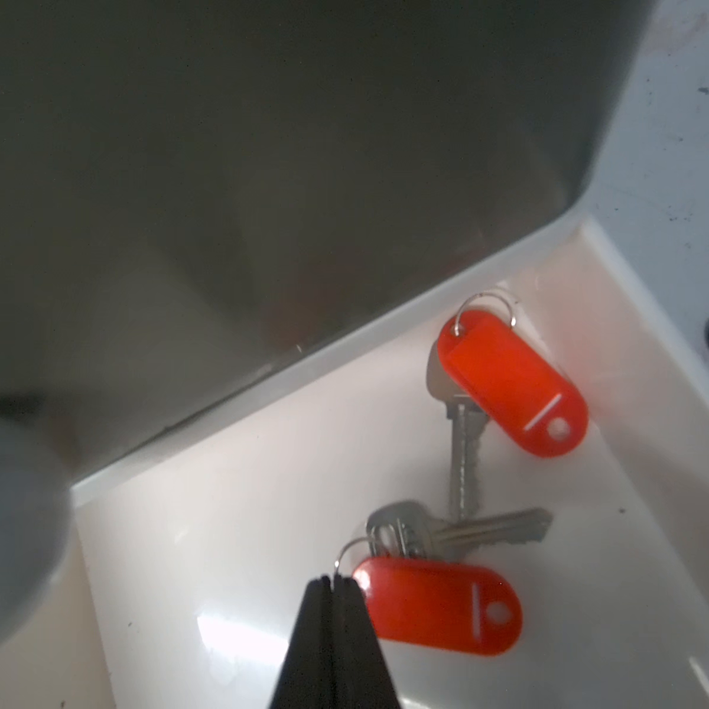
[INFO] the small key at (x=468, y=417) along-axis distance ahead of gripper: 5.3 cm.
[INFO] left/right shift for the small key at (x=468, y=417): Right: 4.9 cm.
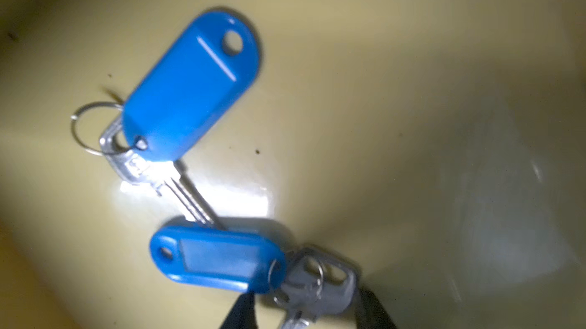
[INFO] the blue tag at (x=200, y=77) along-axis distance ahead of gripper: 1.8 cm.
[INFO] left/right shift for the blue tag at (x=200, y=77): Left: 2.9 cm.
